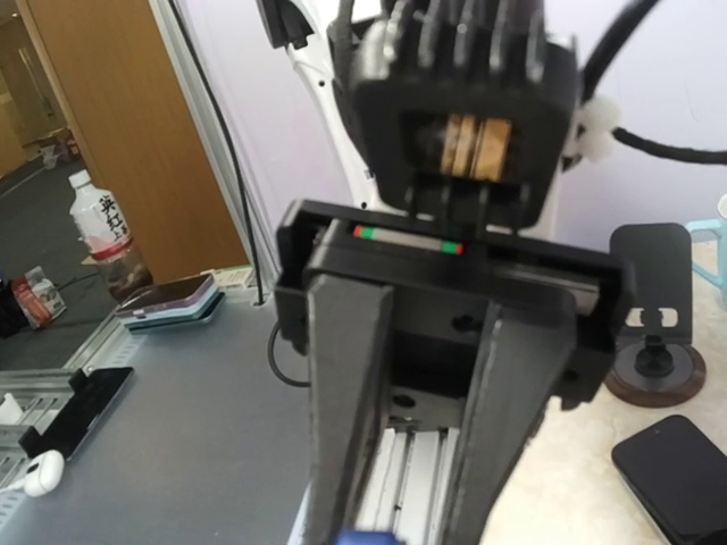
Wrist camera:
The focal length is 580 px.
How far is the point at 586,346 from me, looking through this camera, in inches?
6 in
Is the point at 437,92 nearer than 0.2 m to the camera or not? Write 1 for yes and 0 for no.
1
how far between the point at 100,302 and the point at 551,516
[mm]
3086 mm
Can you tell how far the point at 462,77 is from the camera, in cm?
8 cm
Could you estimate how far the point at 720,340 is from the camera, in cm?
49 cm
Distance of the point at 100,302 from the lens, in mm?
3055 mm
